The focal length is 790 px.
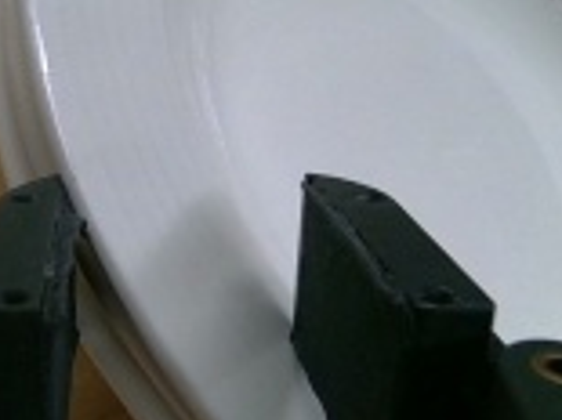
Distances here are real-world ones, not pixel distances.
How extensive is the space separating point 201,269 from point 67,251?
2.0cm

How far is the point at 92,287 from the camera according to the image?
0.097 metres

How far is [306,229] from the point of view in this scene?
9.8 centimetres

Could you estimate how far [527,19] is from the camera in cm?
22.6

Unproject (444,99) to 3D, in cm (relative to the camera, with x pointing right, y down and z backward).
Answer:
(3.9, -2.8, -21.0)

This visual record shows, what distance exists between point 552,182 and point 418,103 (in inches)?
1.77

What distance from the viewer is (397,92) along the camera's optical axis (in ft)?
0.659

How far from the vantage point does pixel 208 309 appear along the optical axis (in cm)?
9.7

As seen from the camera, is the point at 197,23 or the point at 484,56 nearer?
the point at 197,23

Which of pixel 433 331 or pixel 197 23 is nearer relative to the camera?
pixel 433 331

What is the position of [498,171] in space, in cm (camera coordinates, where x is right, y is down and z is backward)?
(5.3, -1.0, -21.3)

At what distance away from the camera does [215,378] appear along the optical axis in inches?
3.68

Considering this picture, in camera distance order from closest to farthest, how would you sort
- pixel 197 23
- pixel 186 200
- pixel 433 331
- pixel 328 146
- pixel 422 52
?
1. pixel 433 331
2. pixel 186 200
3. pixel 197 23
4. pixel 328 146
5. pixel 422 52

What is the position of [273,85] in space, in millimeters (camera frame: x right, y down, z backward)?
(-2, -28, -177)

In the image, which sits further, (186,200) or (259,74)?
(259,74)

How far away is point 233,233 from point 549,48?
149mm

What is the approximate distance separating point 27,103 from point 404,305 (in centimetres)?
5.4

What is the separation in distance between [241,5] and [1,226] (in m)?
0.108

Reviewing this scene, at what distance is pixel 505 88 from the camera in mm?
223

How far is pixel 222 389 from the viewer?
9.3cm

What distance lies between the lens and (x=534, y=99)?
0.226 meters

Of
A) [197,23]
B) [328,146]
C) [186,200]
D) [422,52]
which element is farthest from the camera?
[422,52]
